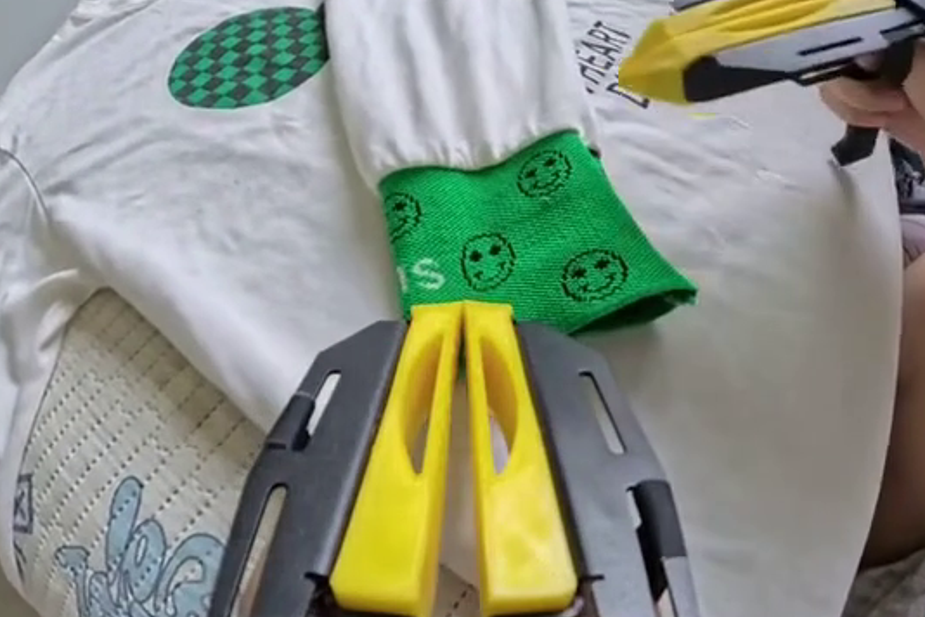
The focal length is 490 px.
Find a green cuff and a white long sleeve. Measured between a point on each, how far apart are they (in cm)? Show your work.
Green cuff: at (530, 236), depth ≈ 21.1 cm
White long sleeve: at (193, 210), depth ≈ 22.9 cm
Gap in the image plane ≈ 17.1 cm
Depth gap = 22.9 − 21.1 = 1.8 cm
Total distance = √(gap in the image plane² + depth gap²) = √(17.1² + 1.8²) = 17.2 cm
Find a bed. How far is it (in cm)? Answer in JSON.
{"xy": [141, 522], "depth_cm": 16.8}
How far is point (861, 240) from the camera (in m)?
0.228
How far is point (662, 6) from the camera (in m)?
0.336
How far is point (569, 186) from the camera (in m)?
0.220
